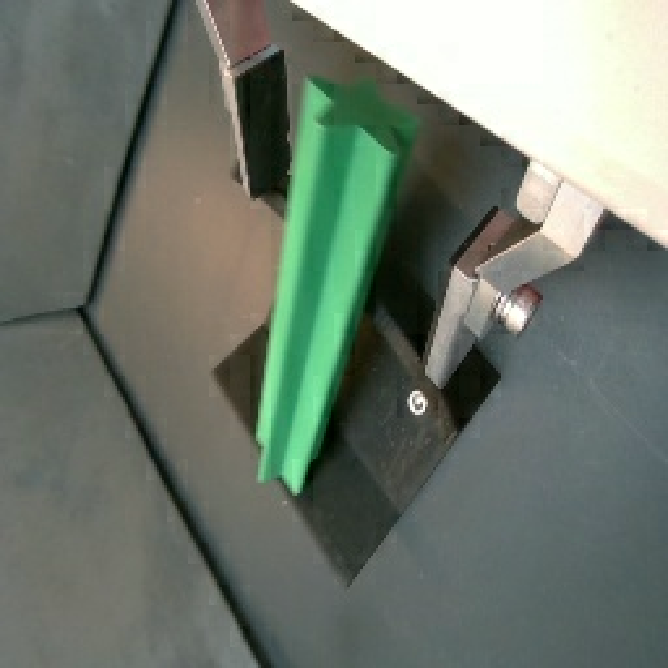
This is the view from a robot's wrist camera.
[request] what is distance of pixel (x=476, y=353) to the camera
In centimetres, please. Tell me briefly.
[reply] About 19.3 centimeters.
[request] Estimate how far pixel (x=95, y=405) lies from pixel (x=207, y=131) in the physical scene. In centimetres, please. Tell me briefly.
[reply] 20.8 centimeters
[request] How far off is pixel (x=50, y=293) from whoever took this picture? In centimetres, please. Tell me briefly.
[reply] Pixel (x=50, y=293) sits about 37.2 centimeters away.
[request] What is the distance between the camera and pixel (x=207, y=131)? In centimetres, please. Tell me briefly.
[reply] 28.3 centimeters, roughly.
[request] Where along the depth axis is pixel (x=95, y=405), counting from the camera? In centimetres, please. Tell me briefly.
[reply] About 35.5 centimeters from the camera.
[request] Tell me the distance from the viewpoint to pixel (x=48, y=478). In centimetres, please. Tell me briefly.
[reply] Pixel (x=48, y=478) sits about 33.3 centimeters away.
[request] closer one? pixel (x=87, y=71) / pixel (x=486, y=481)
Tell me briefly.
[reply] Pixel (x=486, y=481), it seems.
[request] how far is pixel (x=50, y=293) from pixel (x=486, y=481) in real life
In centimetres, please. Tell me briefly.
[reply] Close to 38.3 centimeters.
